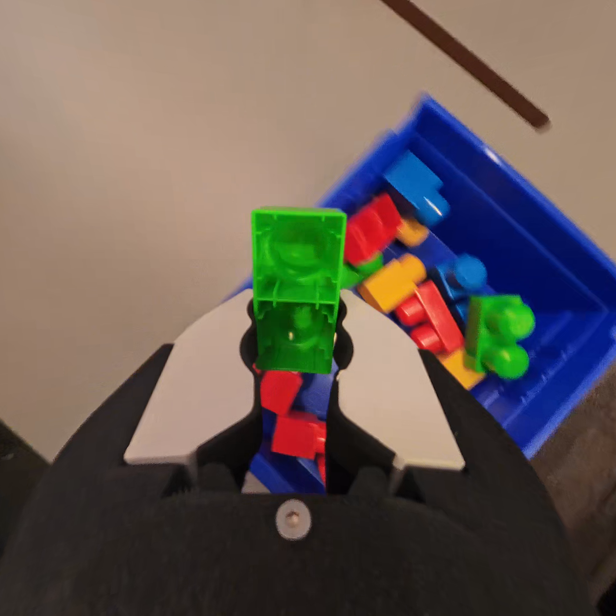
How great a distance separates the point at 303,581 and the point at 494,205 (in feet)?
0.882

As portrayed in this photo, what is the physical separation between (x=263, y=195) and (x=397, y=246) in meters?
0.146

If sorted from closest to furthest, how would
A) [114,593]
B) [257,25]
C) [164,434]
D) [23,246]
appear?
[114,593] → [164,434] → [23,246] → [257,25]

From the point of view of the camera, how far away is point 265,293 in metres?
0.109

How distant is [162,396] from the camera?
7.3 cm

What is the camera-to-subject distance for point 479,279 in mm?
249

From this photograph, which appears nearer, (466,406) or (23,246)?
(466,406)

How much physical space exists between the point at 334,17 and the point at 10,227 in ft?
1.300

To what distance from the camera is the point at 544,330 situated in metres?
0.263

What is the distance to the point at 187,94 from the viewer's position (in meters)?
0.305

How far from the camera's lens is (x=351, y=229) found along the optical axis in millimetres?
224

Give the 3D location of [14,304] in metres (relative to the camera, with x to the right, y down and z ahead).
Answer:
(-0.293, -0.003, 0.284)

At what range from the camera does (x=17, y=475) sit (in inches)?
12.56

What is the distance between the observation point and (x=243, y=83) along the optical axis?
30.9 centimetres

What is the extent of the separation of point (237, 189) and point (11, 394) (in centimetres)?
30.2

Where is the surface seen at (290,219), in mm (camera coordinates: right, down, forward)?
(-6, -31, 103)

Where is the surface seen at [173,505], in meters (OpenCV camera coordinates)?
(-0.023, 0.034, 0.049)

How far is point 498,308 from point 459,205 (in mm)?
93

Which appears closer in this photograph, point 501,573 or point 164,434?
point 501,573

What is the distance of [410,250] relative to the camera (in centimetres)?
30.7

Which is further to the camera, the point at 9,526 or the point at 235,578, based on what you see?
the point at 9,526

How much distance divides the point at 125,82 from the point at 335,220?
1.135ft

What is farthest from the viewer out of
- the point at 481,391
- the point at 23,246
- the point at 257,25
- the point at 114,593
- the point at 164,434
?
the point at 257,25
